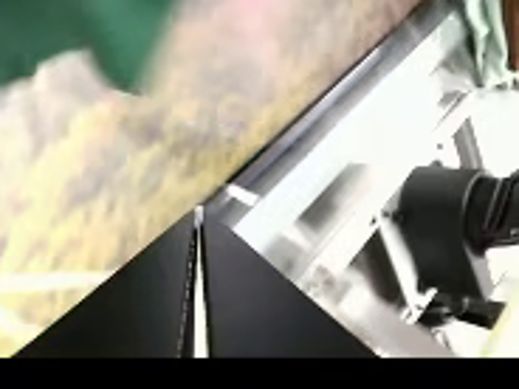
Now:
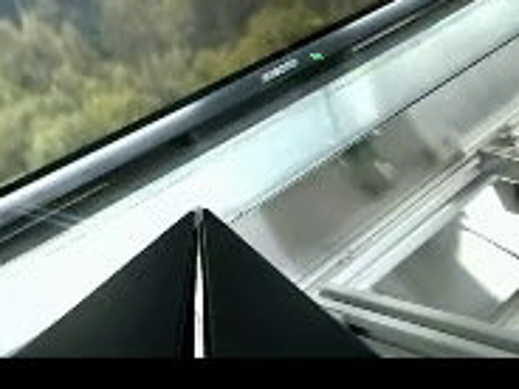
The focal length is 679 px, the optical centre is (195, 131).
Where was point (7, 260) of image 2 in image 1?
out of view
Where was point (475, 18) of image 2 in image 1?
[298, 179]
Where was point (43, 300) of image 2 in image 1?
out of view
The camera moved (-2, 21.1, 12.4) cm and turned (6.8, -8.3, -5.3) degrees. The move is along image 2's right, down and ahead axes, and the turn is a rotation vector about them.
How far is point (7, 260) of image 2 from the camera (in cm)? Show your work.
In image 1: out of view, so can't triangulate
Depth ≈ 30.4 cm
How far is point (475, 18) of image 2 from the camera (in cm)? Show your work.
In image 1: (298, 179)
Lens distortion: small
With the camera's turn undone = (298, 179) rotated by (-6.8, 8.3, 5.3) degrees = (395, 279)
Parallax in y = 279 - 18 = 261 px
Pixels from centre = 279 - 131 = 148 px
Depth = (focal length · move down - pixels from centre · move ahead) / parallax = (679 · 21.1 - 148 · 12.4) / 261 = (14326.9 - 1835.2) / 261 = 12491.7 / 261 = 47.9 cm
